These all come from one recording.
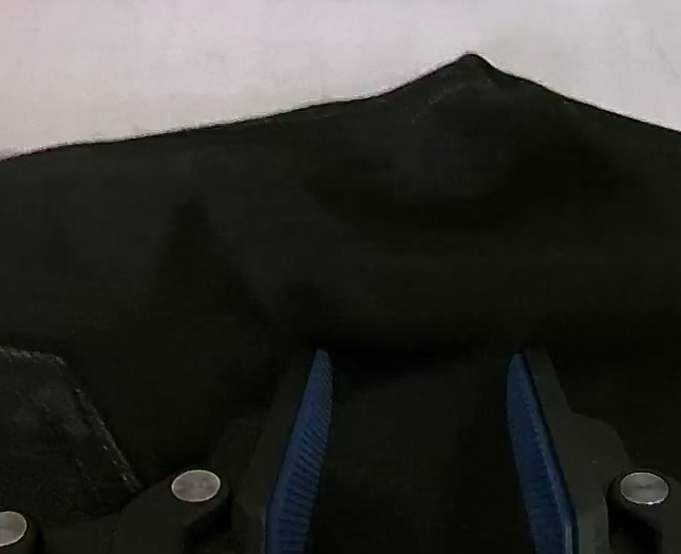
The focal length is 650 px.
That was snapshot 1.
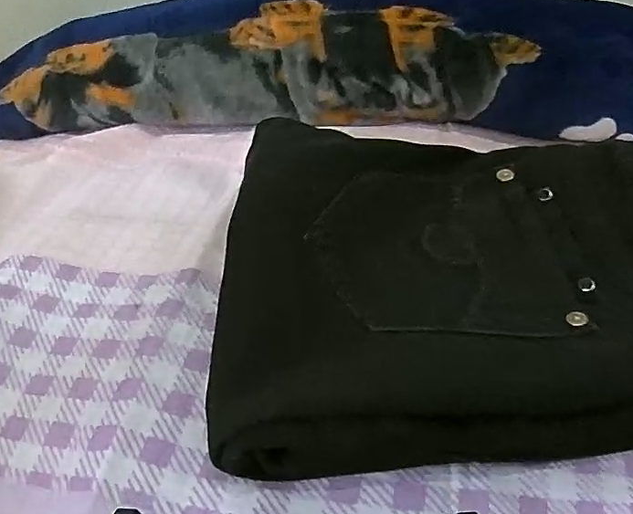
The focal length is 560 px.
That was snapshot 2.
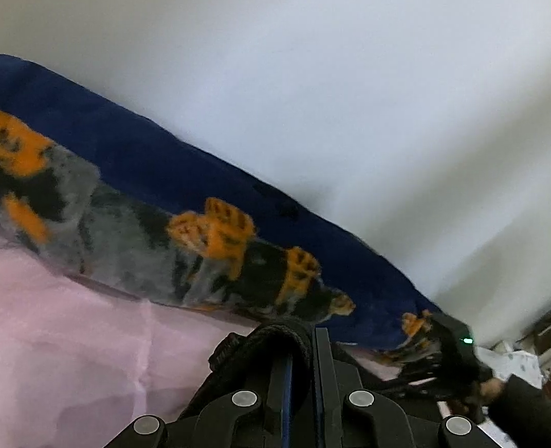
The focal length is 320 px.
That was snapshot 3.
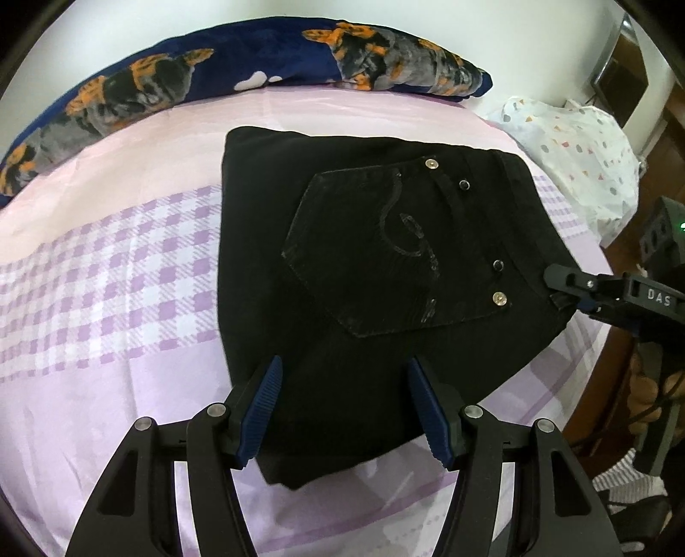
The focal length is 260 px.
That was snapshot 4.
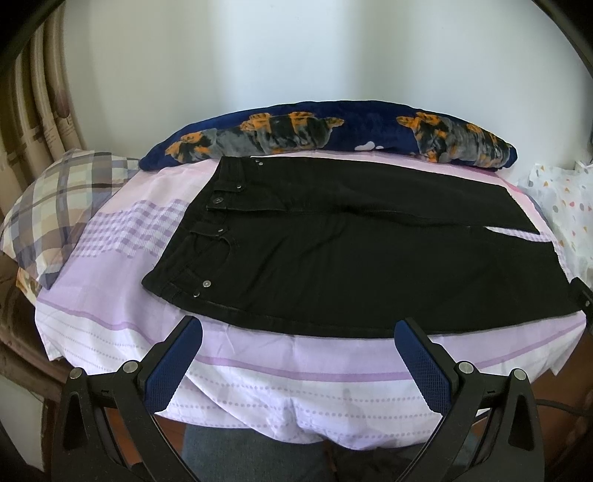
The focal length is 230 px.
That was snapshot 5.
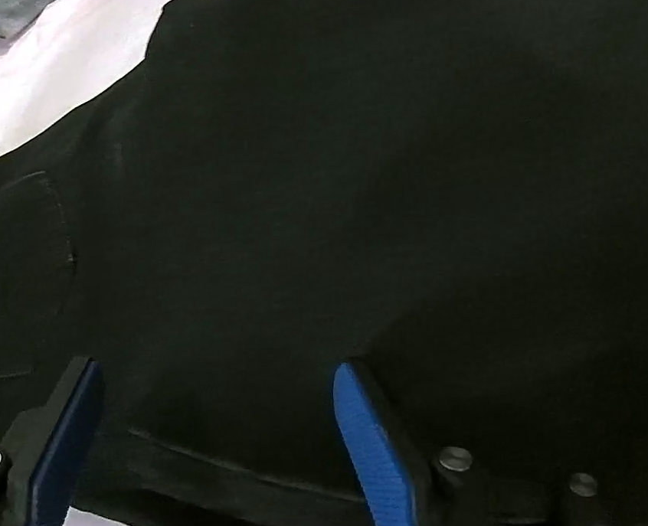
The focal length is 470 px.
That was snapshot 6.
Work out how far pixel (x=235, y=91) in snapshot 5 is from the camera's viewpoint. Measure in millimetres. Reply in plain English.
Measured from the camera, pixel (x=235, y=91) in snapshot 5 is 530 mm away.
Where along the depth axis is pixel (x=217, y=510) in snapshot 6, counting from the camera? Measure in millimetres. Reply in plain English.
The camera sees pixel (x=217, y=510) in snapshot 6 at a depth of 139 mm.
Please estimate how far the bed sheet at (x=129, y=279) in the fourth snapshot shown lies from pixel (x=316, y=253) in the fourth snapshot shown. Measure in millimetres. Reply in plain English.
distance from the bed sheet at (x=129, y=279) in the fourth snapshot shown to pixel (x=316, y=253) in the fourth snapshot shown is roughly 139 mm
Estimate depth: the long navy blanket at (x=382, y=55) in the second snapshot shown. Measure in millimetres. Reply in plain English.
Seen from the camera, the long navy blanket at (x=382, y=55) in the second snapshot shown lies at a depth of 414 mm.
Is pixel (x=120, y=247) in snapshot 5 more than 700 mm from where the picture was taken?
no
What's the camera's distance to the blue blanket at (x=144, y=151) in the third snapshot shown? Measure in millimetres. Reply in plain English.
In camera coordinates, the blue blanket at (x=144, y=151) in the third snapshot shown has a depth of 218 mm.
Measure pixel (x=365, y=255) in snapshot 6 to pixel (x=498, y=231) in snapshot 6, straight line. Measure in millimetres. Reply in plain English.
The distance of pixel (x=365, y=255) in snapshot 6 from pixel (x=498, y=231) in snapshot 6 is about 40 mm.
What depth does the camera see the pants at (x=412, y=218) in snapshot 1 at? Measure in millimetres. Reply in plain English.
The distance between the lens and the pants at (x=412, y=218) in snapshot 1 is 136 mm.
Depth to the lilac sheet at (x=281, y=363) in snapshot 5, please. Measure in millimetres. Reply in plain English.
From the lens, the lilac sheet at (x=281, y=363) in snapshot 5 is about 189 mm away.
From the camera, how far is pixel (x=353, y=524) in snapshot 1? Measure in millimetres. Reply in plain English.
The z-distance from the camera to pixel (x=353, y=524) in snapshot 1 is 120 mm.
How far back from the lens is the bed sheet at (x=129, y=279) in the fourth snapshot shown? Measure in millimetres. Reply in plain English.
From the lens, the bed sheet at (x=129, y=279) in the fourth snapshot shown is about 142 mm away.
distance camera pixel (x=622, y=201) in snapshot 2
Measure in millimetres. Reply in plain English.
Seen from the camera, pixel (x=622, y=201) in snapshot 2 lies at a depth of 276 mm.
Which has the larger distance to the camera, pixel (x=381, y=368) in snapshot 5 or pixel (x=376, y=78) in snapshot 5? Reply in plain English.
Of pixel (x=381, y=368) in snapshot 5 and pixel (x=376, y=78) in snapshot 5, the one with the larger depth is pixel (x=376, y=78) in snapshot 5.
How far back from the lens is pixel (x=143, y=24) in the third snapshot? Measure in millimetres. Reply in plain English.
Pixel (x=143, y=24) in the third snapshot has a depth from the camera of 253 mm.
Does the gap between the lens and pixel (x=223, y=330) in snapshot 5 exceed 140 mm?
yes
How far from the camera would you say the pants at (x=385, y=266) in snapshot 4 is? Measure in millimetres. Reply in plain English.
From the look of it, the pants at (x=385, y=266) in snapshot 4 is 140 mm from the camera.
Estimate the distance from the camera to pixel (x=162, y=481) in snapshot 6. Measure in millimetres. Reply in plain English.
Measured from the camera, pixel (x=162, y=481) in snapshot 6 is 148 mm away.
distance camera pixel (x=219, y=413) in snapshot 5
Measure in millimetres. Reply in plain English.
The scene depth at pixel (x=219, y=413) in snapshot 5 is 156 mm.
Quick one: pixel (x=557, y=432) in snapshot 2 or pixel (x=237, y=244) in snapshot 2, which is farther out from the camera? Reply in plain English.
For pixel (x=237, y=244) in snapshot 2 versus pixel (x=557, y=432) in snapshot 2, the deeper object is pixel (x=237, y=244) in snapshot 2.
